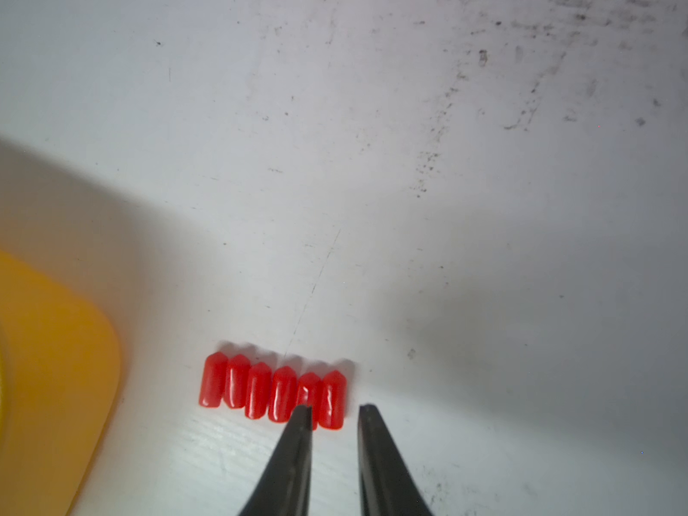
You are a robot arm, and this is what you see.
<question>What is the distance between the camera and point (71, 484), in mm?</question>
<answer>138</answer>
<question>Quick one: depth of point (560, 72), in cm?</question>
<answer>15.5</answer>
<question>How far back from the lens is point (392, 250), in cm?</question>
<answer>15.2</answer>
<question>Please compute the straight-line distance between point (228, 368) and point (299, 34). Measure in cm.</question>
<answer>18.2</answer>
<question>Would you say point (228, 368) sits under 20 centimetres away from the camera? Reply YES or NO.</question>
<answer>YES</answer>
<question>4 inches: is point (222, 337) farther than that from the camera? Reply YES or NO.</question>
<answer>YES</answer>
